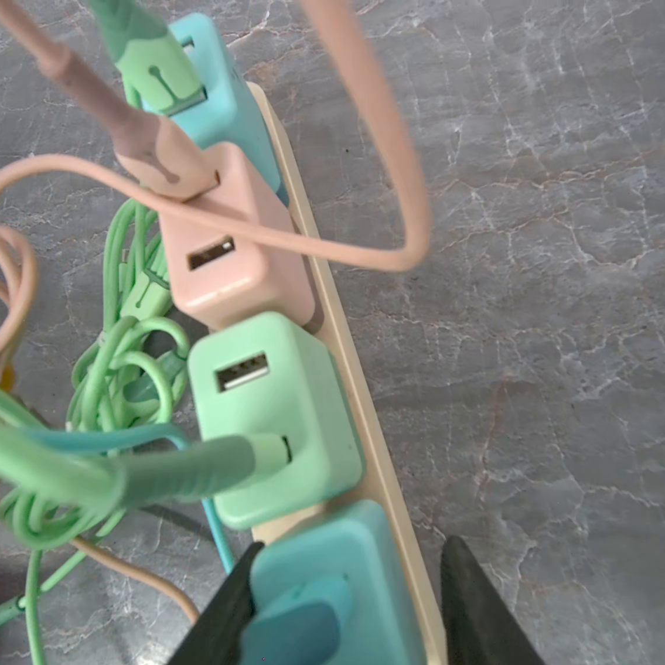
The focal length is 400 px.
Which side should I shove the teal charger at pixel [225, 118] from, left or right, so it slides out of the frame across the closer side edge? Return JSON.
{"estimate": "right"}
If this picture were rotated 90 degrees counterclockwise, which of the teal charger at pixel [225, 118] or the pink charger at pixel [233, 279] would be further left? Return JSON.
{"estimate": "the teal charger"}
